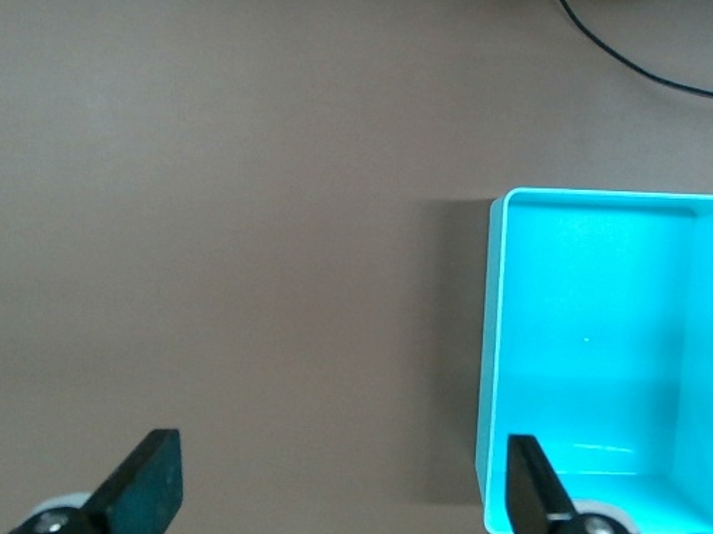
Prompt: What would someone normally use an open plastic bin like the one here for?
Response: It is normally used for holding or sorting small items.

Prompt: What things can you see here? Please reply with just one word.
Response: Container

Prompt: Let me check the distance from the box located at <495, 370> to the spot at <132, 359>. A rough figure will do.
Response: 0.38 meters

Prompt: Please report the distance between the lens and the spot at <132, 359>. A rough figure will do.
Response: 0.60 meters

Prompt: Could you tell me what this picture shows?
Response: A robot's wrist or gripper camera looks down at a plain brownish-grey surface with an empty bright blue bin on the right, a thin dark cable at the top right and two dark gripper fingers at the bottom.

Prompt: I need to know which is nearer the camera, the spot at <417, 450> or the box located at <495, 370>.
Response: the box located at <495, 370>

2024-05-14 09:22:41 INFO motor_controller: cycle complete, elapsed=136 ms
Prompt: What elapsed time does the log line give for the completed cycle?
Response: 136 ms

